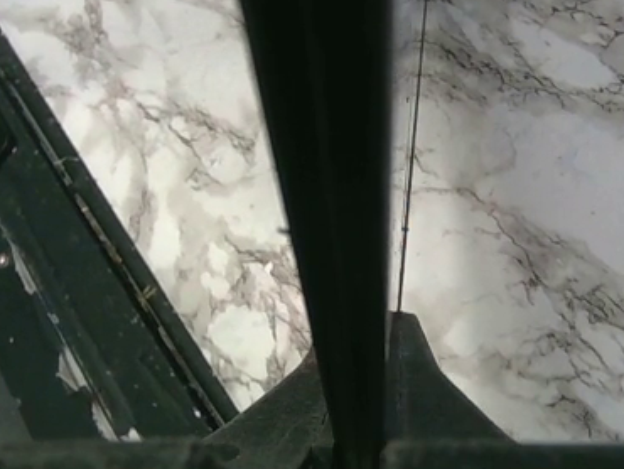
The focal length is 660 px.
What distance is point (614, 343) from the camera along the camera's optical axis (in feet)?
1.038

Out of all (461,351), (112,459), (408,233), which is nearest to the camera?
(112,459)

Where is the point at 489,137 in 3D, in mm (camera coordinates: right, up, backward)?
(104, 57, -379)

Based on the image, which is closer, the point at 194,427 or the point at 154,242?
the point at 194,427

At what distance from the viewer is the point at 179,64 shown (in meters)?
0.529

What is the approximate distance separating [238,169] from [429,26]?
16.2cm

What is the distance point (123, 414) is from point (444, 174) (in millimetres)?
272

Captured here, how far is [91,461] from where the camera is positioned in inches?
1.40

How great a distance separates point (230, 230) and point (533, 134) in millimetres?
212

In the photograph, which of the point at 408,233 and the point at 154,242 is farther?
the point at 154,242

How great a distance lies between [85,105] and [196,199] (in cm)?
15.9

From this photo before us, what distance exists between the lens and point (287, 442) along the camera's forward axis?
3.12 inches

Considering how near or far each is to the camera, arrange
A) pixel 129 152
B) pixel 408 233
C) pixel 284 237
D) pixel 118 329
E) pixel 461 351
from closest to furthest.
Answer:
pixel 461 351 < pixel 408 233 < pixel 284 237 < pixel 118 329 < pixel 129 152

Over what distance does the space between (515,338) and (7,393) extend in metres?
0.391

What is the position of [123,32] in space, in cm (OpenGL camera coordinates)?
(-15.3, 16.6, -57.2)

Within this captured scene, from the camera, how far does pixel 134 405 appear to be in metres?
0.469

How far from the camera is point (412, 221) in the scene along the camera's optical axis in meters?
0.392

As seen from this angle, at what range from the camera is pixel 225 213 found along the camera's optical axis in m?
0.469

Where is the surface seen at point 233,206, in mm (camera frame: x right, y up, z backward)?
(-52, 19, -466)

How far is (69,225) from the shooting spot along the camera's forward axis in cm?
54.9

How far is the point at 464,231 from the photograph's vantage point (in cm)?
37.3

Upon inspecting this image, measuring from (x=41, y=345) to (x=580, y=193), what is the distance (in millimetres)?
406
